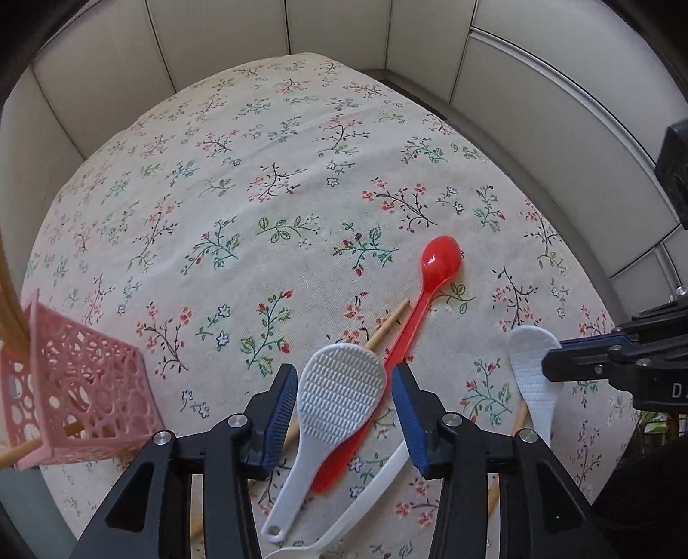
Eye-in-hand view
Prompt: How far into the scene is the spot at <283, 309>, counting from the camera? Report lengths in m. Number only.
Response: 0.164

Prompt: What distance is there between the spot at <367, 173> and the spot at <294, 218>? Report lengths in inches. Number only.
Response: 2.9

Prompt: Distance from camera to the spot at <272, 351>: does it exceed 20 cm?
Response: No

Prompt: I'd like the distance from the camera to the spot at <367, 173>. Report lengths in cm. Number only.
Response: 20.5

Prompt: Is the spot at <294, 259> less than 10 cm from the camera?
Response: No

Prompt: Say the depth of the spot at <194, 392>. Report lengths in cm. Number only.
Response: 14.3

